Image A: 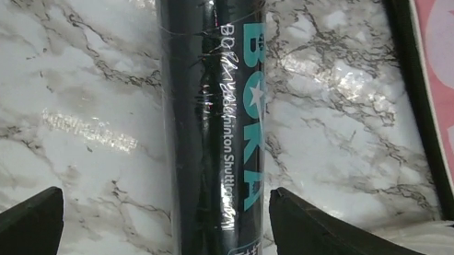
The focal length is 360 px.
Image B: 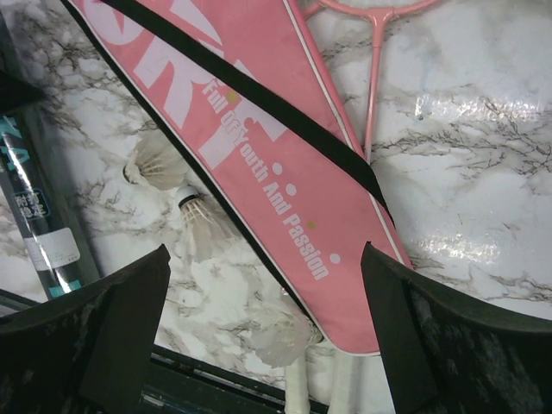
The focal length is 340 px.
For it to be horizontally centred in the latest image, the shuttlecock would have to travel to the right.
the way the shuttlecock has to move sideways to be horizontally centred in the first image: left.
